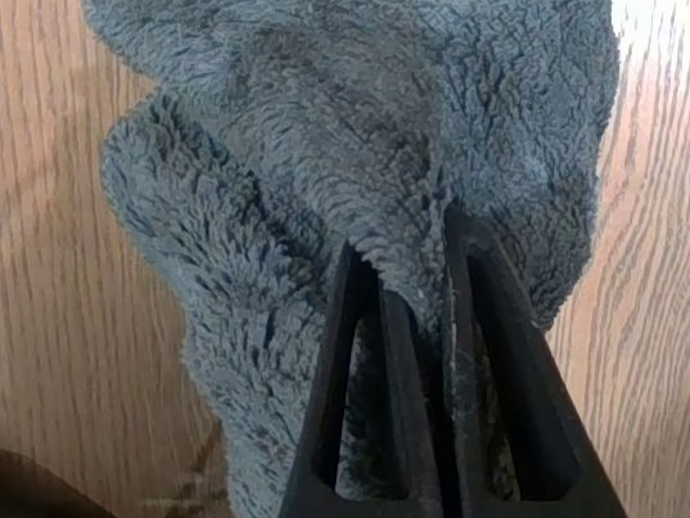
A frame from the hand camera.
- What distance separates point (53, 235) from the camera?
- ~50.1 centimeters.
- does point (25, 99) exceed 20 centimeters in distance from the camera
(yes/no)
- Yes.
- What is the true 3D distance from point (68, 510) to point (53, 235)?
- ~20.6 centimeters.
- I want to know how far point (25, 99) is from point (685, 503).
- ~49.3 centimeters.
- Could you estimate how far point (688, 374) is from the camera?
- ~52.3 centimeters.
